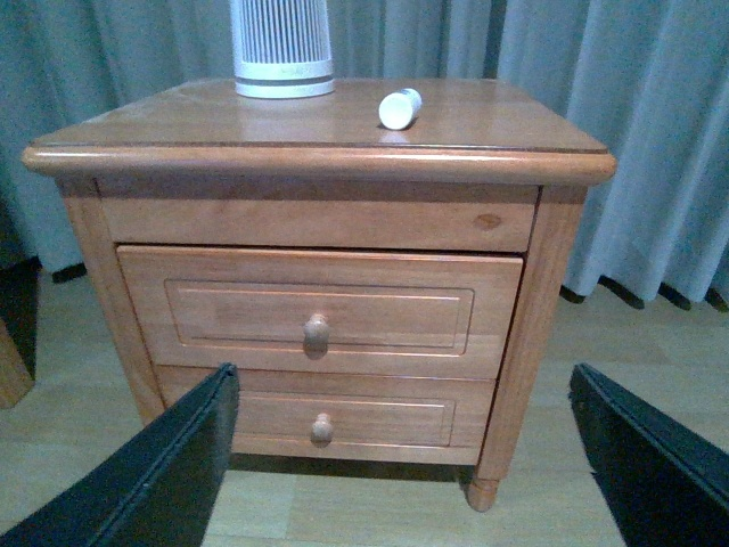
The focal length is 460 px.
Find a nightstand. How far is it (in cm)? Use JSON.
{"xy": [319, 229], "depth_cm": 40.0}
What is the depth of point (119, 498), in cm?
6.2
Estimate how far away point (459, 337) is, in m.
0.456
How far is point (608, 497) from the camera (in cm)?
8.5
